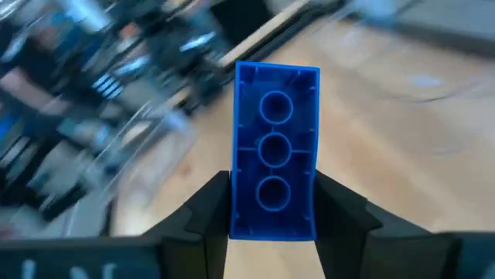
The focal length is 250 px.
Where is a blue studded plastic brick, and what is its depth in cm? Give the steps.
Location: (277, 88)
Opposite edges: (272, 239), (277, 64)
Span in the image = √((277 - 272)² + (239 - 64)²) = 175 px
Physical span ≈ 6.5 cm
Depth = focal length · physical span / span in the image = 250 · 6.5 / 175 = 9.3 cm
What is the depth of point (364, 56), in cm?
47.7
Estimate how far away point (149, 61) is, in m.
0.50
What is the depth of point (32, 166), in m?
0.73
